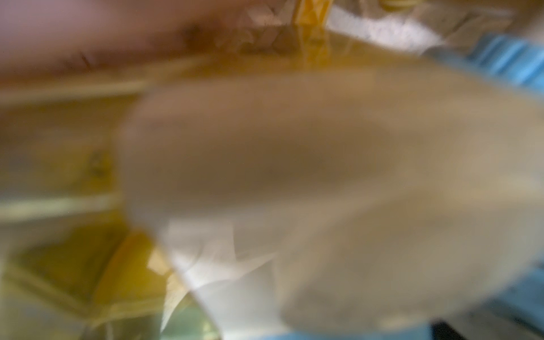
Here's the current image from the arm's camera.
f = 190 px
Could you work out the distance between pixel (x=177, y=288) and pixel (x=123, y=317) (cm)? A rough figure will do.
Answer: 2 cm
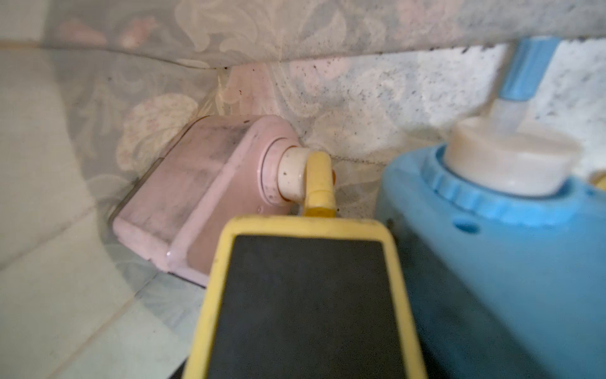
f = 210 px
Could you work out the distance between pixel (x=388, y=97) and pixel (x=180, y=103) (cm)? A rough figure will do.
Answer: 11 cm
